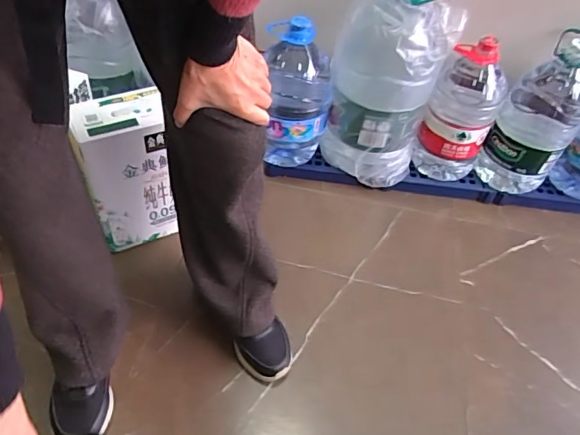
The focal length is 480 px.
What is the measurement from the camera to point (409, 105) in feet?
3.34

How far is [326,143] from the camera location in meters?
1.17

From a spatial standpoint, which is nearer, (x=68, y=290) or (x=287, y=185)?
(x=68, y=290)

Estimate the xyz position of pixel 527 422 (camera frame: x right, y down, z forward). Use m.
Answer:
(0.405, 0.350, 0.860)

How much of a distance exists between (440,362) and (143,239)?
636 mm

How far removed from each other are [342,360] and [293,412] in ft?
0.44

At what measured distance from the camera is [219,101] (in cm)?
54.8

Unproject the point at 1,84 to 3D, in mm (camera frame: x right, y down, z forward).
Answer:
(-292, -134, 469)

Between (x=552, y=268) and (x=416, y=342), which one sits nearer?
(x=416, y=342)

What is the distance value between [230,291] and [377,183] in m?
0.50

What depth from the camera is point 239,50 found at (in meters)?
0.55

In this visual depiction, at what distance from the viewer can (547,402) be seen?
2.914 ft

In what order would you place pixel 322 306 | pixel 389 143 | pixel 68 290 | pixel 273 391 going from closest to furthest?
1. pixel 68 290
2. pixel 273 391
3. pixel 322 306
4. pixel 389 143

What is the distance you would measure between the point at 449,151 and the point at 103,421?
0.88 meters

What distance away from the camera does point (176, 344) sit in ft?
2.95

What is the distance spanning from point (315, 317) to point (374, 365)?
142 millimetres

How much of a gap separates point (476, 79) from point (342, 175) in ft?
1.17

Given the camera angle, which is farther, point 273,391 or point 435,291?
point 435,291

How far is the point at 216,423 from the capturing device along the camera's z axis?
2.672 ft

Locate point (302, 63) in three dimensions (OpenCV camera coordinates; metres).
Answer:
(0.025, -0.328, 1.023)

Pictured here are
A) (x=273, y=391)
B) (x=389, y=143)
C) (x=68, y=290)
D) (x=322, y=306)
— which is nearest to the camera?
(x=68, y=290)

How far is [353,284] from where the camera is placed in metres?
1.02

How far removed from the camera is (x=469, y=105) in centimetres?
106.6
